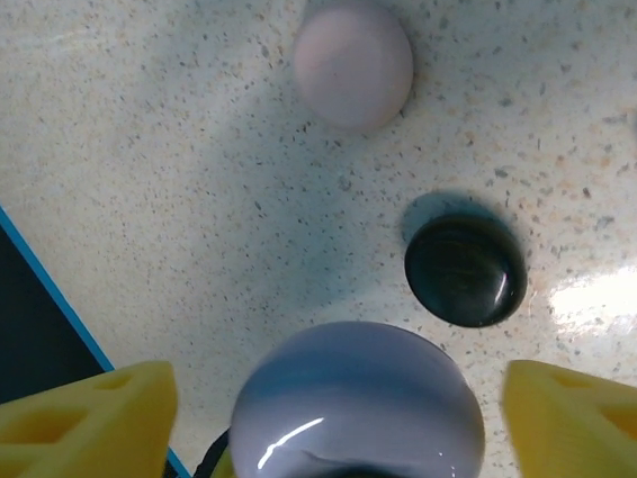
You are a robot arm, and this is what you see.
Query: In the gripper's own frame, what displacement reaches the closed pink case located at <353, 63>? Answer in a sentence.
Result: Using the gripper's own axes, the move from the fingertips to the closed pink case located at <353, 63> is 0.6 cm to the right, 5.2 cm up and 9.9 cm forward.
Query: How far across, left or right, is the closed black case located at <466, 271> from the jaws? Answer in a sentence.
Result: The side-to-side move that centers the gripper on the closed black case located at <466, 271> is 5.0 cm to the right.
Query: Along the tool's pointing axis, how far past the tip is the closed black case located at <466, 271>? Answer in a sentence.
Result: Looking down the gripper's axis, the fingertips are behind the closed black case located at <466, 271> by 7.5 cm.
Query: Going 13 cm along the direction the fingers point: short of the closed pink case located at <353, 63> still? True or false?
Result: false
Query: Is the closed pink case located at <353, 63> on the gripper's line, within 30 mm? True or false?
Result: false
